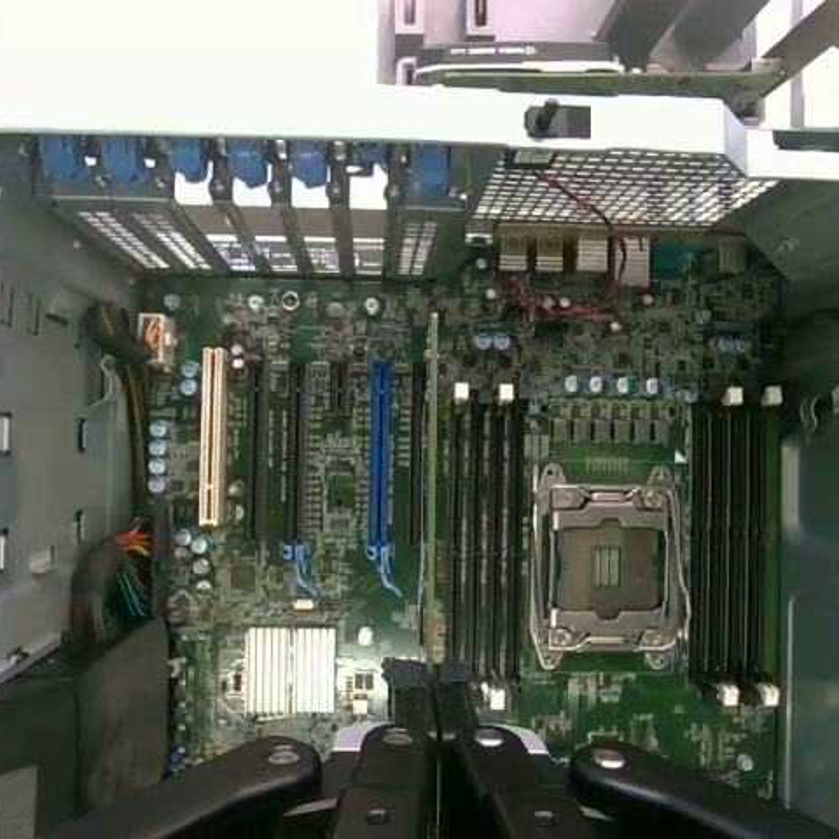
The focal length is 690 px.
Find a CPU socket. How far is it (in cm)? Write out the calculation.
Pixel: (607, 577)
Endpoints: (609, 486), (609, 651)
Size in the image = 651 − 486 = 165 px
Physical size ≈ 8.2 cm
Depth = focal length × physical size ÷ size in the image = 690 × 8.2 ÷ 165 = 34.3 cm
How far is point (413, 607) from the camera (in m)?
0.344
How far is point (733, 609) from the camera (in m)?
0.347
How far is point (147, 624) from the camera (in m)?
0.296
